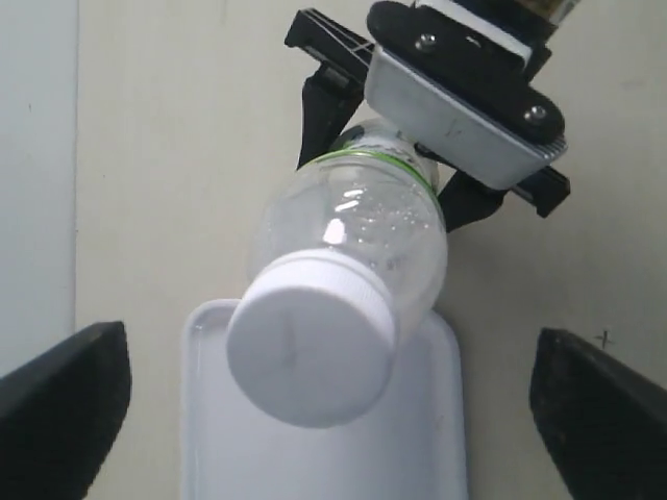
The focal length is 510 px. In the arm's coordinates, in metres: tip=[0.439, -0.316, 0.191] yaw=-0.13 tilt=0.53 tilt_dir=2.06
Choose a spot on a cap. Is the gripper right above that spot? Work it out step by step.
Cap: pixel (310, 339)
Spot straight below the gripper: (339, 363)
Error right in the image ≈ -0.004 m
Error up in the image ≈ 0.007 m
Image right, in the arm's axes = (cos(yaw), sin(yaw)) = (cos(-0.13), sin(-0.13)) = (0.992, -0.130)
Image up, in the arm's axes = (-sin(yaw), cos(yaw)) = (0.130, 0.992)
Move = error right × image right + error up × image up = -0.004 × (0.992, -0.130) + 0.007 × (0.130, 0.992) = (-0.003, 0.007) m
New position = tip + move = (0.439, -0.316) + (-0.003, 0.007) = (0.436, -0.309) m
Length of the move = √((-0.003)² + 0.007²) = 0.008 m
Lined up (within 0.02 m)? 0.008 < 0.02, so yes
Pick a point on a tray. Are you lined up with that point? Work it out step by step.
Tray: pixel (203, 436)
Spot straight below the gripper: (339, 363)
Error right in the image ≈ -0.166 m
Error up in the image ≈ -0.100 m
Image right, in the arm's axes = (cos(yaw), sin(yaw)) = (cos(-0.13), sin(-0.13)) = (0.992, -0.130)
Image up, in the arm's axes = (-sin(yaw), cos(yaw)) = (0.130, 0.992)
Move = error right × image right + error up × image up = -0.166 × (0.992, -0.130) + (-0.100) × (0.130, 0.992) = (-0.178, -0.078) m
New position = tip + move = (0.439, -0.316) + (-0.178, -0.078) = (0.261, -0.394) m
Length of the move = √((-0.178)² + (-0.078)²) = 0.194 m
Lined up (within 0.02 m)? 0.194 ≥ 0.02, so no
